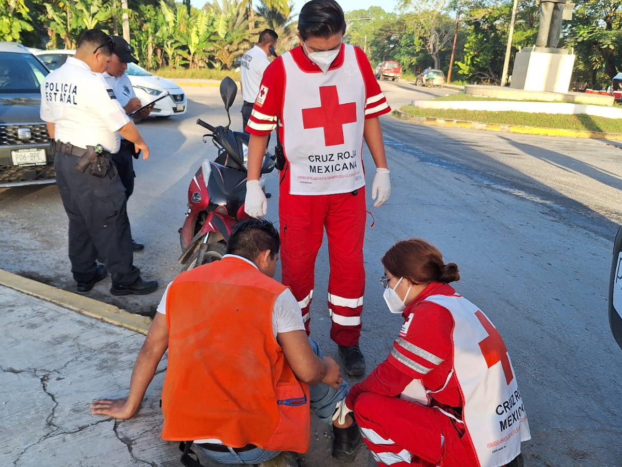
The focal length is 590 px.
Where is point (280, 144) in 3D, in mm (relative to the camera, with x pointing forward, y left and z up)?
(3367, 176, 510)

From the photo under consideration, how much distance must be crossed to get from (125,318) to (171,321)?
173 cm

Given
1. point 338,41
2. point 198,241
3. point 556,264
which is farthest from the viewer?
point 556,264

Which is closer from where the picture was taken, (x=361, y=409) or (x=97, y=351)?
(x=361, y=409)

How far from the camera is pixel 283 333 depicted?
7.17ft

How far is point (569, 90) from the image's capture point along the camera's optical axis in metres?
38.6

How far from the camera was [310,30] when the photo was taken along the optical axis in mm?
3049

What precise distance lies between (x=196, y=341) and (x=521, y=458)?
4.55ft

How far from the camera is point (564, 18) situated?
71.7 ft

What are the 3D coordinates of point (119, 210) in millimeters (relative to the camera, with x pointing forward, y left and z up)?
(4161, 1378, 162)

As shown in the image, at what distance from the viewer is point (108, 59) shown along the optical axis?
13.2ft

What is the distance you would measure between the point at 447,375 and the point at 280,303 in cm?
68

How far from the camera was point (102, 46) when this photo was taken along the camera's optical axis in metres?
3.95

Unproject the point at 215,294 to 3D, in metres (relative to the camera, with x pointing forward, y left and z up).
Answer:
(2.12, 0.35, -0.22)

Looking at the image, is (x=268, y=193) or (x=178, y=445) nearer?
(x=178, y=445)

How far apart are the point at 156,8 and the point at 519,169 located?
1296 inches

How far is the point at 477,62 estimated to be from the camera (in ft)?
144

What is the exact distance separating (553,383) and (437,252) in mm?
1602

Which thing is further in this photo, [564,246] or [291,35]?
[291,35]

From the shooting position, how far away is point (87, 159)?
3934 mm

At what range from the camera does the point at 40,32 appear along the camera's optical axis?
27845 millimetres

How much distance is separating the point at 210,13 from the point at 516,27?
21164 mm

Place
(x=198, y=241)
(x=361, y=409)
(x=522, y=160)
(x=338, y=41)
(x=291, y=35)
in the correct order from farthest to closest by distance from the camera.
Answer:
(x=291, y=35)
(x=522, y=160)
(x=198, y=241)
(x=338, y=41)
(x=361, y=409)
